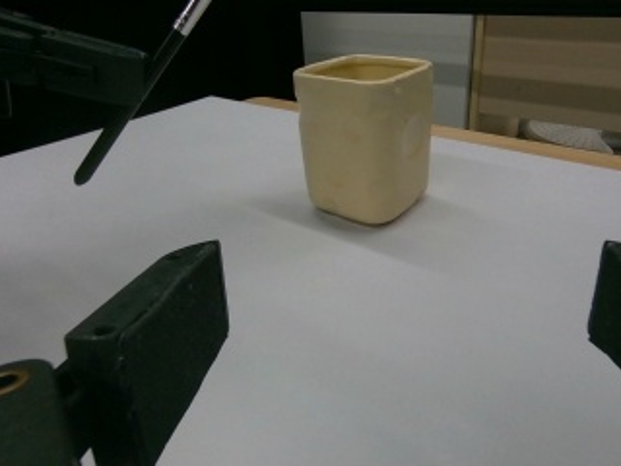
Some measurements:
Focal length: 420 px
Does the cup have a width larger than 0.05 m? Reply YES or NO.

YES

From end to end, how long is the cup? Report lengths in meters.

0.14 m

